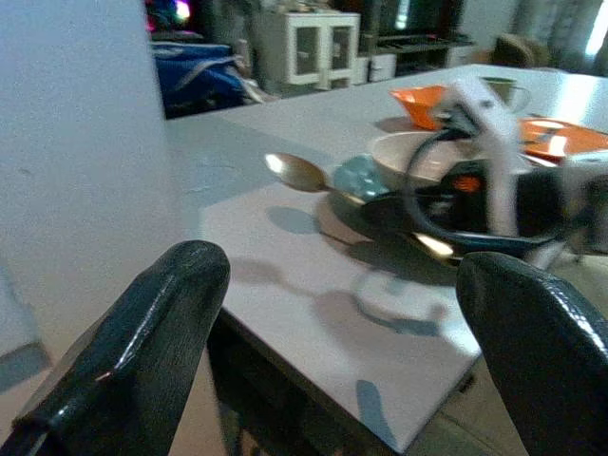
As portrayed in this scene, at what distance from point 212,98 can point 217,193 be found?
19.45 inches

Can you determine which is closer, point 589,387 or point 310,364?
point 589,387

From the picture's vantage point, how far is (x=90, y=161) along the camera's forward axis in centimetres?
18.9

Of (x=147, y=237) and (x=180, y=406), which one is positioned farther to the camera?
(x=147, y=237)

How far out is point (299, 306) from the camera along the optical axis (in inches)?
12.11

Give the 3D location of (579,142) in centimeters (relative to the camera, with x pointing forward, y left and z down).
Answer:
(63.5, -44.6, -14.1)

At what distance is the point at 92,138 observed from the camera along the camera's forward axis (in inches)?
7.27

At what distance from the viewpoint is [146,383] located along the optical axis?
63 millimetres

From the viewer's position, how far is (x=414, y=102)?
71.2 cm

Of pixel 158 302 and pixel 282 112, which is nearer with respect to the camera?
pixel 158 302

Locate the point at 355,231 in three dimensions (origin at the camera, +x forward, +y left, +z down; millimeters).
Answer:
(403, -49, 3)

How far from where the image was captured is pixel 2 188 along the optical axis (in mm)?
168

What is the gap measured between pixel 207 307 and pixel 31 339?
0.570ft

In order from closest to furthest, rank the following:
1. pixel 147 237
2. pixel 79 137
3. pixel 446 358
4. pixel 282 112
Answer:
pixel 79 137
pixel 147 237
pixel 446 358
pixel 282 112

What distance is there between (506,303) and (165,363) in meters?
0.069

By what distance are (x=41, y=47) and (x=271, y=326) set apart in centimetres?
21.4

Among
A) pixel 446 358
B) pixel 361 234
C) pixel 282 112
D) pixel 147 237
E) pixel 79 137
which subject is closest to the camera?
pixel 79 137

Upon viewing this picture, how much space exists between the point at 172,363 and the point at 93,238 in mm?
162

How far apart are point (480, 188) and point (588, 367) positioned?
8.14 inches

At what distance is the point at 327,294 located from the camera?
320mm

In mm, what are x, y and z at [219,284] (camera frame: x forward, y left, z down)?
(95, 22, 14)

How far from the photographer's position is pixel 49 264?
0.195 m

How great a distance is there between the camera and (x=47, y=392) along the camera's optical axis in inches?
2.14
